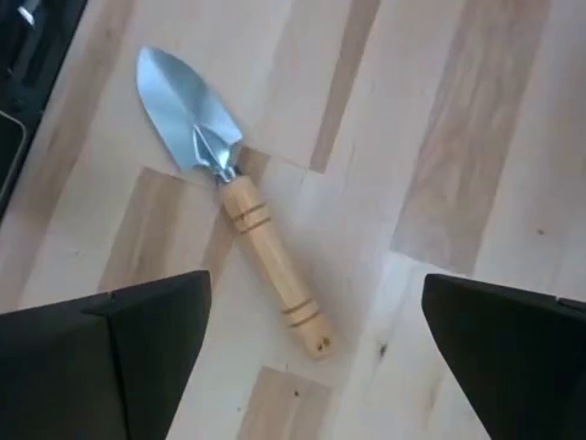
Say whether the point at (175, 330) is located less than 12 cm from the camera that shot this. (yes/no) yes
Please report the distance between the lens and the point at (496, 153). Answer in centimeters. 21.5 cm
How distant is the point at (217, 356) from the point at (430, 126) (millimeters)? 162 mm
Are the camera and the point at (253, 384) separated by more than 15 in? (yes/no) no
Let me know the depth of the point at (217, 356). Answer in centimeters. 19.4 cm
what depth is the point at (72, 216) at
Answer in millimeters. 192 mm
